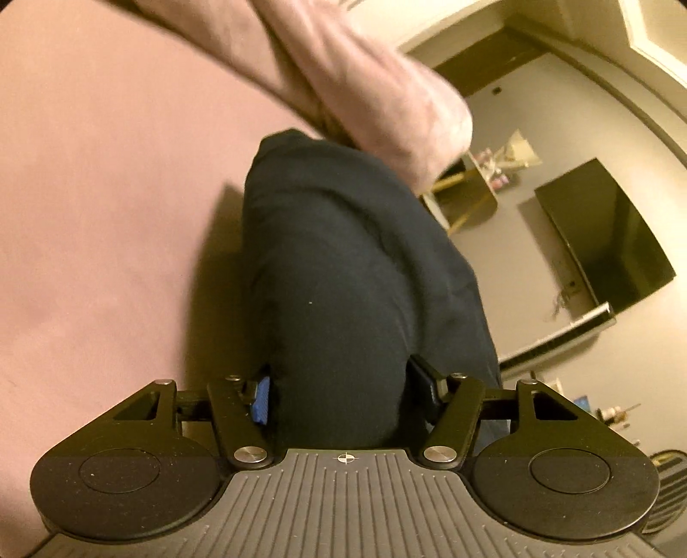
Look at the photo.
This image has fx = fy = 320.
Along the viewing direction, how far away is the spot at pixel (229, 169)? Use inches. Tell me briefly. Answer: Roughly 12.0 in from the viewpoint.
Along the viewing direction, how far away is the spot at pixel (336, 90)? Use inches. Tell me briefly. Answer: Roughly 18.6 in from the viewpoint.
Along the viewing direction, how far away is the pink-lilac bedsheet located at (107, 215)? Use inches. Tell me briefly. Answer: Roughly 7.0 in from the viewpoint.
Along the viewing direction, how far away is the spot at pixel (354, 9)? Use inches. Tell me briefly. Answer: Roughly 52.3 in from the viewpoint.
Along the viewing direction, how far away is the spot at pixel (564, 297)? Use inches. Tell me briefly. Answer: Roughly 58.1 in from the viewpoint.
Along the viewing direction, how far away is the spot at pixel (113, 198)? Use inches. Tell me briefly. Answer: Roughly 7.4 in from the viewpoint.
